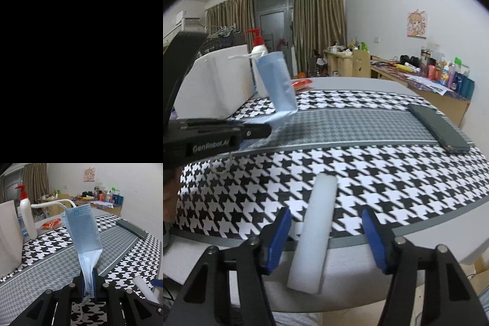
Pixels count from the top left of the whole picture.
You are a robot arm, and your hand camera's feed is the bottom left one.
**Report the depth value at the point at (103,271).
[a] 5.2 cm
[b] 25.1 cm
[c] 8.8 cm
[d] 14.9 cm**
[d]

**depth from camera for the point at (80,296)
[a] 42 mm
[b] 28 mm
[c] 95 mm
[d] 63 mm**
[d]

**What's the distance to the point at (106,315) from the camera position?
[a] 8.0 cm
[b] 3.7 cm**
[a]

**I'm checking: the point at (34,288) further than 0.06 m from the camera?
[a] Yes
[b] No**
[a]

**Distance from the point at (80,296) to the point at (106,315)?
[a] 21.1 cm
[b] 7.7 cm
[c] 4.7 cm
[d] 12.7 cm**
[b]

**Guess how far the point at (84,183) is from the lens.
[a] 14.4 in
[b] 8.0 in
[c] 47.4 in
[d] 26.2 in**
[c]

